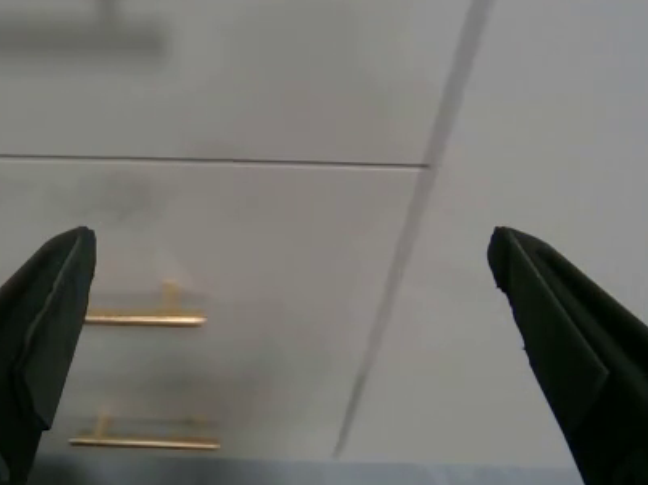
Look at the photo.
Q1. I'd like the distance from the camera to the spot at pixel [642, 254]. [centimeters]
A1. approx. 43.1 cm

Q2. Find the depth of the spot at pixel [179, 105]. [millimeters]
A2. approx. 275 mm

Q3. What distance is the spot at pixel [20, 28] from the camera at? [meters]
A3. approx. 0.230 m

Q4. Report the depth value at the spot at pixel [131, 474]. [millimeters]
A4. approx. 659 mm

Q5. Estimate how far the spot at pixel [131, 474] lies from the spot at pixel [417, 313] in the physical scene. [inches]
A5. approx. 17.9 in

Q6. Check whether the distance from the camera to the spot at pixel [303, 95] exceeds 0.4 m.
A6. no

